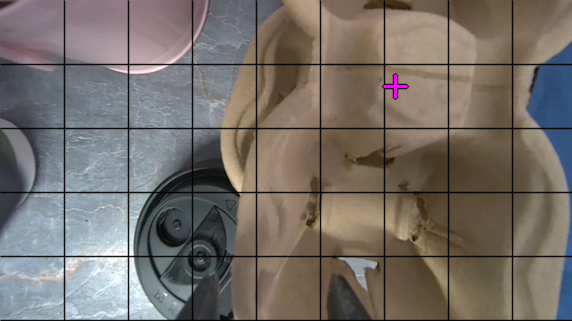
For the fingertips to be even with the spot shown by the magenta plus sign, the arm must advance 2.5cm.
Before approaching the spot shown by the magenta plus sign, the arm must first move 3.9cm to the right and 5.5cm up.
